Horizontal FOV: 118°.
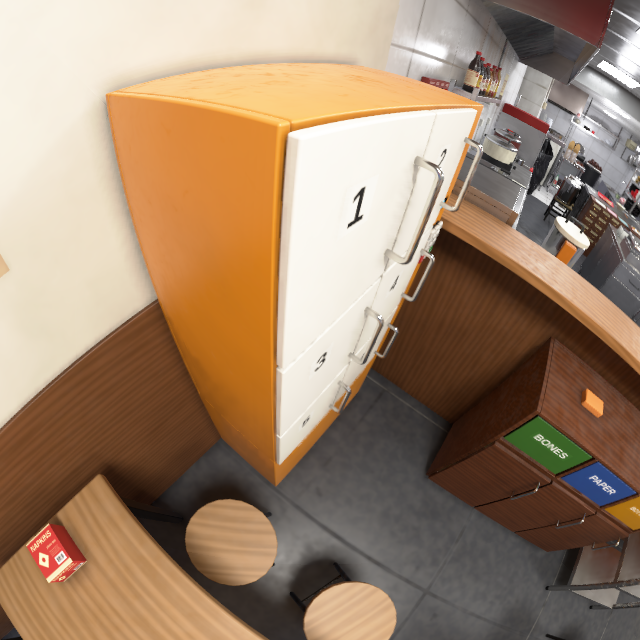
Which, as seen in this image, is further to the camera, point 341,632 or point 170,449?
point 170,449

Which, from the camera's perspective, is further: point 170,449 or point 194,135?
point 170,449

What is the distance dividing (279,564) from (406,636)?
71.5 centimetres

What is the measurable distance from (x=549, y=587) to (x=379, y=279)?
197.0cm

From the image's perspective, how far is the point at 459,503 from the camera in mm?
1303

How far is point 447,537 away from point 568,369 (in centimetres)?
99.6

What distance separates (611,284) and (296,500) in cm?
308.6

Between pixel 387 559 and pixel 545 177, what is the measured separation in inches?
248.53

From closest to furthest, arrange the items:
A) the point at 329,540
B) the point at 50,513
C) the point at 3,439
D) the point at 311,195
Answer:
the point at 311,195
the point at 3,439
the point at 50,513
the point at 329,540

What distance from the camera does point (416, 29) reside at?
0.717 m

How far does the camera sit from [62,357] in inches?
18.68

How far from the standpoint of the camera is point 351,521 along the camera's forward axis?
1.226m

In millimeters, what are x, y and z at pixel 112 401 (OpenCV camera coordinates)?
(-525, 206, 649)

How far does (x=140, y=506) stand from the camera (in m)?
0.750

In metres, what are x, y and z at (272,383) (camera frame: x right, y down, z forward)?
(-0.069, 0.093, 0.446)

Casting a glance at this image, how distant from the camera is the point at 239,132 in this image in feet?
0.641

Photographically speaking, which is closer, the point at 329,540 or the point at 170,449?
the point at 170,449

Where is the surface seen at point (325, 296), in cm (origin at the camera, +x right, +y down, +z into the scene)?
(0.7, -2.8, 37.1)

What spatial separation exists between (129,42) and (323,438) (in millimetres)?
1596

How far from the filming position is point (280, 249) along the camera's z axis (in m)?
0.255

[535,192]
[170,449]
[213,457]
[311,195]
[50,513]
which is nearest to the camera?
[311,195]

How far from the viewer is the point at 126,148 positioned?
324 mm

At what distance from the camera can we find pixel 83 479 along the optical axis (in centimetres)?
65.9
